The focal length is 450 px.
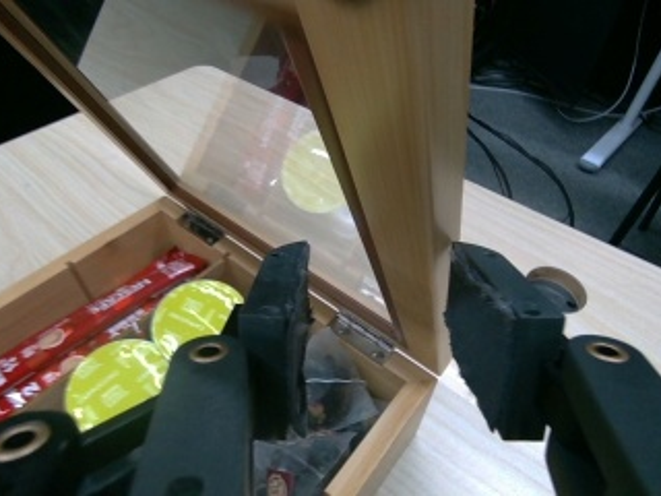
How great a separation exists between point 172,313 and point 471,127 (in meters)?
1.635

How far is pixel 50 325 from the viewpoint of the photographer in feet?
0.922

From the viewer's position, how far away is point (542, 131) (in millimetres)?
1680

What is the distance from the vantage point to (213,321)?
25.5 cm

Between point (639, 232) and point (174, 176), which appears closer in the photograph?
point (174, 176)

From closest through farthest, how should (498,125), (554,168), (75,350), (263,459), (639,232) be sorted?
1. (263,459)
2. (75,350)
3. (639,232)
4. (554,168)
5. (498,125)

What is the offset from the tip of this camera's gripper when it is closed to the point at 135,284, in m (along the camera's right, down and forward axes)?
(-0.138, 0.017, 0.181)

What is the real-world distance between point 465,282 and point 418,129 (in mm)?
32

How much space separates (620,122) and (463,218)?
1629mm

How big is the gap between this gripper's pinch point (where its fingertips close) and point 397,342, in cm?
14.1

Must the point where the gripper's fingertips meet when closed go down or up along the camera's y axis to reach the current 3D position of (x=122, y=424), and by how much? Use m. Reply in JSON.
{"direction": "down", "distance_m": 0.018}

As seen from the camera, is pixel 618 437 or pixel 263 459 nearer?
pixel 618 437

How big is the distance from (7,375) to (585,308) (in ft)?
1.304

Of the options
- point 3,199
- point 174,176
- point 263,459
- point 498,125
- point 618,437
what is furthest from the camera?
point 498,125

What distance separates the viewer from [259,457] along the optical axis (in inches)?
8.40

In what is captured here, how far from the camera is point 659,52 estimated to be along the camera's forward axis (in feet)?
4.805

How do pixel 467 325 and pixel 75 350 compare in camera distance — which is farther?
pixel 75 350

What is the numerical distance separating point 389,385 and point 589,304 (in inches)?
8.54

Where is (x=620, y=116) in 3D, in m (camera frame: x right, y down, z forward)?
(1.142, -0.516, 1.728)

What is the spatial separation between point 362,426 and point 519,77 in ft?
6.777

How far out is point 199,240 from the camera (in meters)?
0.304

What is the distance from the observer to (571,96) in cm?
157.2

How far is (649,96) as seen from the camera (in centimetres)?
156.7

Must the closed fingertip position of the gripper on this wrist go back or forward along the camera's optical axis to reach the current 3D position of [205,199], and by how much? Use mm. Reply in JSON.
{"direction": "forward", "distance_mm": 190}

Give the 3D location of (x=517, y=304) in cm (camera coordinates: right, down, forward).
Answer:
(2.9, 0.9, 6.8)

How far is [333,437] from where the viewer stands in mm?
223

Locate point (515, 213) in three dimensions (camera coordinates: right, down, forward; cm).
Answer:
(18.1, -3.4, 43.6)
